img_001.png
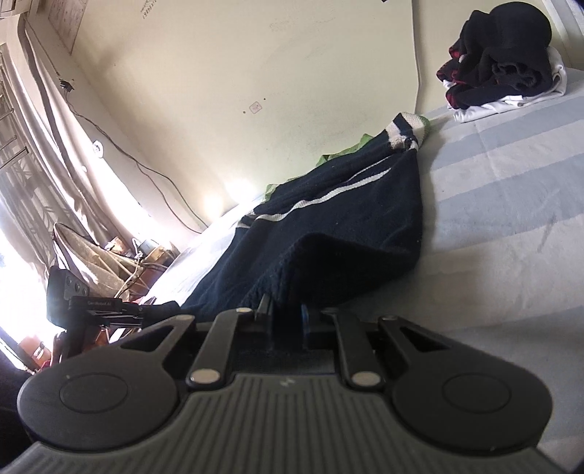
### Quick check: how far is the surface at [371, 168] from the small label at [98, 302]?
about 40.4 cm

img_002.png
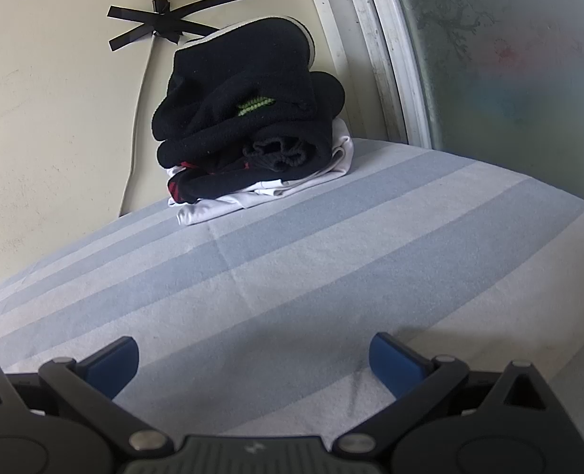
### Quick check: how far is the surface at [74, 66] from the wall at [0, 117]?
about 13.8 cm

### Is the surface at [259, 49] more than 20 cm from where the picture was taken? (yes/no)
yes

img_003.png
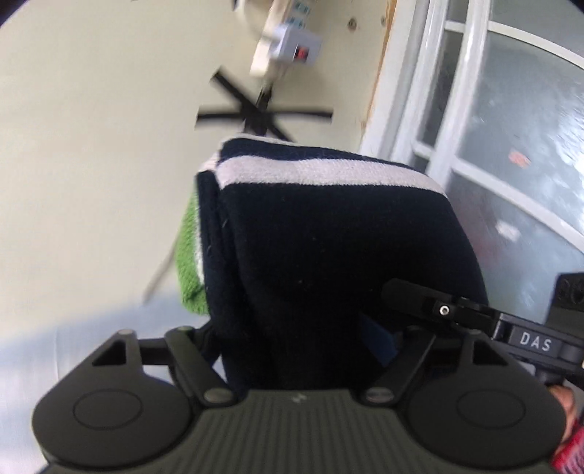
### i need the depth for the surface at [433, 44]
about 34.4 cm

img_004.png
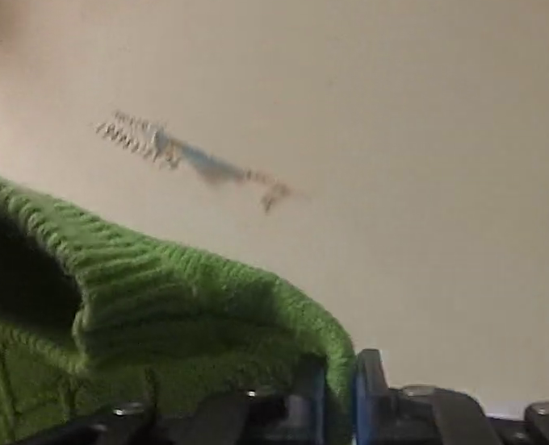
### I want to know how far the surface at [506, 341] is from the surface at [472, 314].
about 4.7 cm

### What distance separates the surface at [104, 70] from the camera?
about 73.7 cm

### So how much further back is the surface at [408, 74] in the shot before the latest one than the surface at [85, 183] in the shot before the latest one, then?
about 18.0 cm

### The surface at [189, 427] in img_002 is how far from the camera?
about 13.4 cm

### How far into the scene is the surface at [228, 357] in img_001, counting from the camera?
about 6.5 cm

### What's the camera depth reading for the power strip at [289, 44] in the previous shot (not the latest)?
about 22.7 cm

